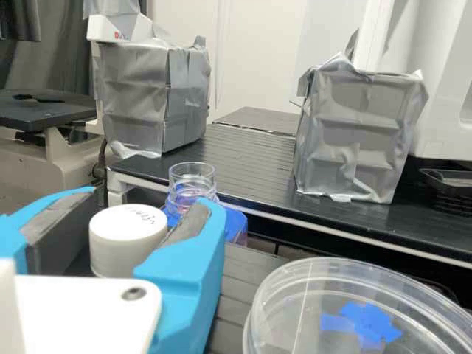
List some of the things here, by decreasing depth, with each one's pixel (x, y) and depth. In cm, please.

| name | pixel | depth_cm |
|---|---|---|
| silver tape-covered box | [153, 93] | 34.3 |
| black plastic tray | [450, 182] | 29.2 |
| silver tape-covered box | [355, 130] | 27.9 |
| blue plastic piece | [236, 224] | 26.5 |
| clear plastic bottle | [188, 181] | 22.5 |

